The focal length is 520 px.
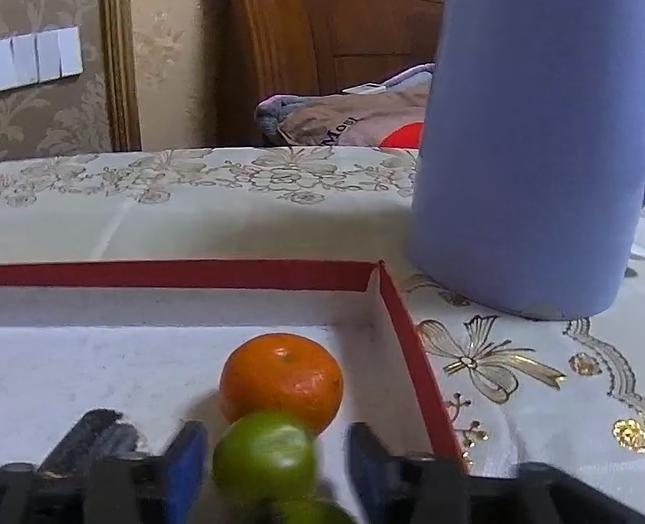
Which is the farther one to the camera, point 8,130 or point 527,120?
point 8,130

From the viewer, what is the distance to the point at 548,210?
259 millimetres

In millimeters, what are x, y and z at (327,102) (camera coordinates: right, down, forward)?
(15, -341, 1090)

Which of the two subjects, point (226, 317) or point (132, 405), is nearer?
point (132, 405)

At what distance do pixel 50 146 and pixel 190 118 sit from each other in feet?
1.134

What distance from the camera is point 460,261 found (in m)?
0.291

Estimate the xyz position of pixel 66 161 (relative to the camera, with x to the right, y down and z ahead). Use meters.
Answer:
(-0.265, -0.110, 0.497)

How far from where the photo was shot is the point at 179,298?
24.2 centimetres

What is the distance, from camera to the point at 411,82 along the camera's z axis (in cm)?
137.8

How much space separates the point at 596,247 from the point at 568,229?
0.024 meters

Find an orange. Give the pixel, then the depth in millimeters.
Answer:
(280, 382), 172 millimeters

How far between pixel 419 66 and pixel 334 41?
36.4cm

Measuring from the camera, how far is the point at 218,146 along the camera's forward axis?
1.201 meters

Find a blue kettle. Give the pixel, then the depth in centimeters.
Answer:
(536, 139), 25.0 centimeters

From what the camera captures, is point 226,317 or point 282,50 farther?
point 282,50

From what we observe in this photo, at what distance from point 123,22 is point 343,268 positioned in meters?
0.872

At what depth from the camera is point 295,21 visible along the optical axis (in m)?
1.129

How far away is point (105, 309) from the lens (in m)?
0.239

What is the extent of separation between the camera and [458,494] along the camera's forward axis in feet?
0.259
